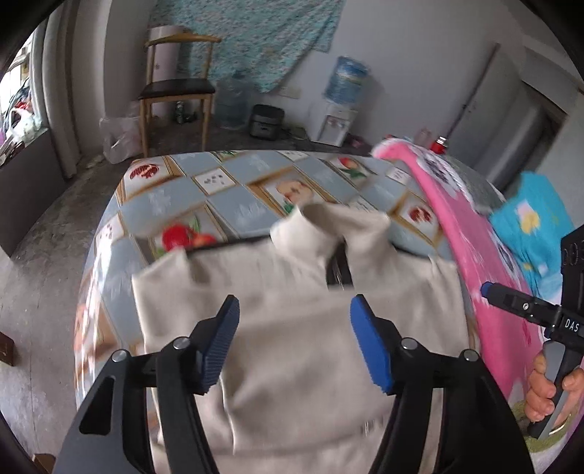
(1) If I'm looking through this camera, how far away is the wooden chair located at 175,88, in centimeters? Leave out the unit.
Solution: 82.6
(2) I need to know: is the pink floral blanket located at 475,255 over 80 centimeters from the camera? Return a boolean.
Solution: False
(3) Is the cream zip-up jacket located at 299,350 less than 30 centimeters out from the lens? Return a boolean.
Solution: True
